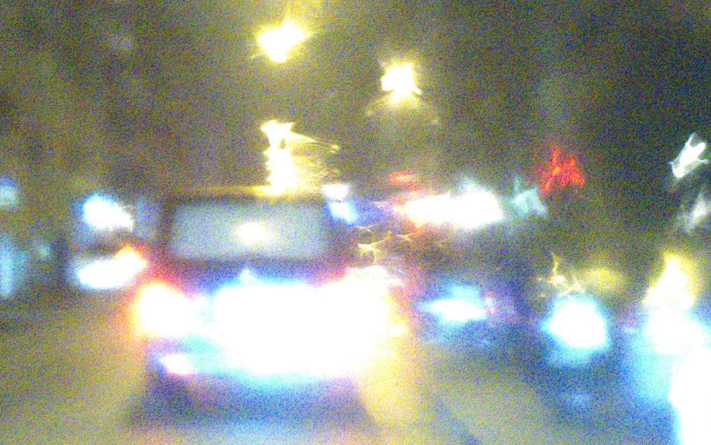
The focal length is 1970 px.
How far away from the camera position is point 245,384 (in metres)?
16.8

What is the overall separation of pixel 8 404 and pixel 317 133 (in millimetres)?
61512

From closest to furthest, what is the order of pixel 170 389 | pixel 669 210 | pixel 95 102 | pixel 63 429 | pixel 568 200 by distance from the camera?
pixel 63 429 → pixel 170 389 → pixel 669 210 → pixel 568 200 → pixel 95 102

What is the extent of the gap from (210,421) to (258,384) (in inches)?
21.5

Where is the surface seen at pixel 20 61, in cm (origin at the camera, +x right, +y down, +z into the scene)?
(-996, -476, 5846)

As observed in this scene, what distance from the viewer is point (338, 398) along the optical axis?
16691mm

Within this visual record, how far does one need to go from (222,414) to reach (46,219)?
4685 centimetres

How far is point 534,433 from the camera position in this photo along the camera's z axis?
15492 mm

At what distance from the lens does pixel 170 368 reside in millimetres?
16677

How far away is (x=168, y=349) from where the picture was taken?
54.8 feet

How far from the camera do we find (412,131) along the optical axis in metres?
79.2

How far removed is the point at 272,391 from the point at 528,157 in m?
57.0

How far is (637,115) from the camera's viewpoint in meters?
46.4

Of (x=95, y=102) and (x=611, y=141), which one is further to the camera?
(x=95, y=102)

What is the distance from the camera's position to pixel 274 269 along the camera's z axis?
55.0ft

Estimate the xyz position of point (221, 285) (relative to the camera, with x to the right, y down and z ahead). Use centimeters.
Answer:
(-114, 54, 1679)

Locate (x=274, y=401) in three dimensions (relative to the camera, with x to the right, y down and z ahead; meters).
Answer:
(-0.69, 1.51, 16.71)

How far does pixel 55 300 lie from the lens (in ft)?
175

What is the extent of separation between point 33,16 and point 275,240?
37.1m

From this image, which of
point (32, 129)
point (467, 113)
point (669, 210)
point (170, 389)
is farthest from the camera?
point (467, 113)

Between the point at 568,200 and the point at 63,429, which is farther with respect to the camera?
the point at 568,200

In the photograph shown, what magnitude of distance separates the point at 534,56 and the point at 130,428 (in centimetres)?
5093
